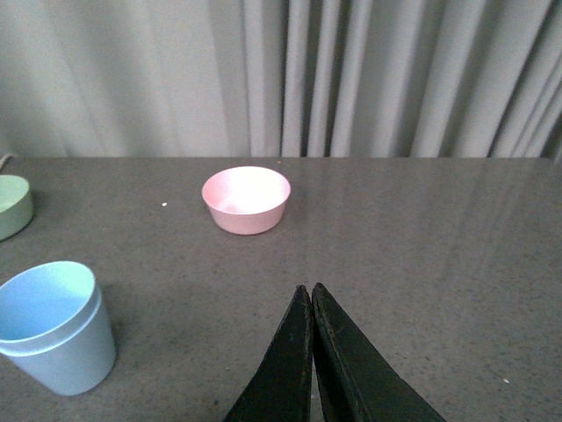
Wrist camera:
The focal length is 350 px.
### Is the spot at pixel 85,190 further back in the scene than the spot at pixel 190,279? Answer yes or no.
yes

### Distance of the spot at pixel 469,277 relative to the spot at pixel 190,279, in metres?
0.327 m

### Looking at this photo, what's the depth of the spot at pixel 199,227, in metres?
0.485 m

